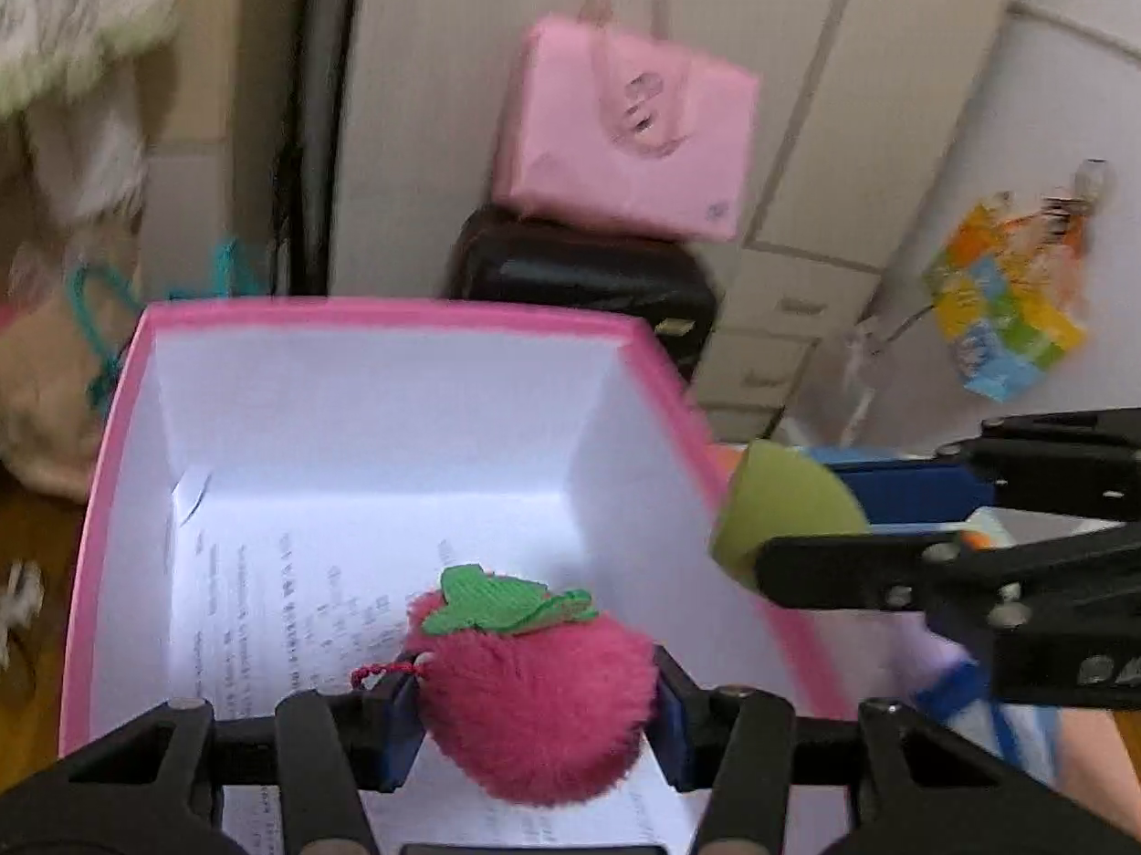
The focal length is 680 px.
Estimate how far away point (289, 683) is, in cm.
25.1
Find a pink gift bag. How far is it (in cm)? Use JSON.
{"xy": [637, 135], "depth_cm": 77.5}
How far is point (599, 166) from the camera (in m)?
0.784
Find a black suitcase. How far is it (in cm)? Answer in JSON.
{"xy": [587, 281], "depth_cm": 82.9}
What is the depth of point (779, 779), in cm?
7.6
